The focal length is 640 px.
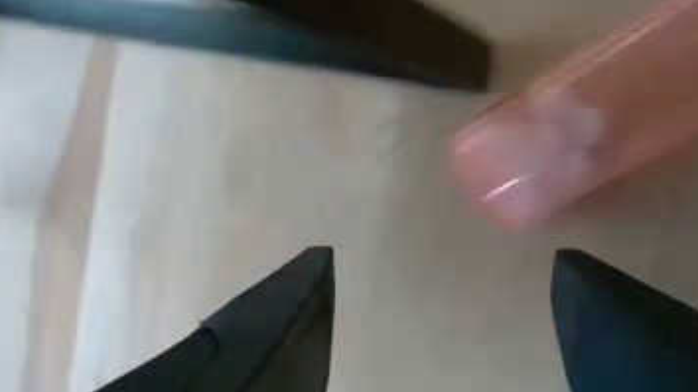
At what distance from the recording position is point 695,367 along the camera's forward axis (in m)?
0.065

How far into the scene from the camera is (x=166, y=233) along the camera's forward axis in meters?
0.170

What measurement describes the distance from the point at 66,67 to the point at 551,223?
0.143 m

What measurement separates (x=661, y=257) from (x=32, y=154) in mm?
173

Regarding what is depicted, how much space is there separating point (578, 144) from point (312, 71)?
6.3cm

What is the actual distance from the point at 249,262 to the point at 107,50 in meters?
0.074

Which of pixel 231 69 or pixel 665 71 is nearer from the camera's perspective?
pixel 665 71

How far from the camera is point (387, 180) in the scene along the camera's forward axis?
0.455 ft

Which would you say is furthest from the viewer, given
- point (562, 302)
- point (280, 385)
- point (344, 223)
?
point (344, 223)

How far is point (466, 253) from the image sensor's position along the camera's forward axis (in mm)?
130

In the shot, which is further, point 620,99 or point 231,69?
point 231,69

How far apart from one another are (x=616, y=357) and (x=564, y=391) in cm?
4.4

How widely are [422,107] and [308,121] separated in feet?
0.094

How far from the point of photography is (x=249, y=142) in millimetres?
156

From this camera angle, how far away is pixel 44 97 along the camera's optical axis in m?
0.192

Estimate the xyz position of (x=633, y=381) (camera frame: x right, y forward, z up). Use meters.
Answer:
(0.035, 0.077, -0.023)

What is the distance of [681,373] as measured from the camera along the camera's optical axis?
0.067m

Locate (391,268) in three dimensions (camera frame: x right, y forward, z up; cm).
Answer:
(0.9, 13.9, -1.6)

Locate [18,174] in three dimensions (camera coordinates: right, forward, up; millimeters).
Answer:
(-99, 199, 7)

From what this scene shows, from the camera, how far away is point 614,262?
116 millimetres

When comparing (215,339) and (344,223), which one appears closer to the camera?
(215,339)

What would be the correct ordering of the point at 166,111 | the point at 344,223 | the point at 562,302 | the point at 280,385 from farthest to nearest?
1. the point at 166,111
2. the point at 344,223
3. the point at 562,302
4. the point at 280,385

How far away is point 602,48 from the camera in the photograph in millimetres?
113
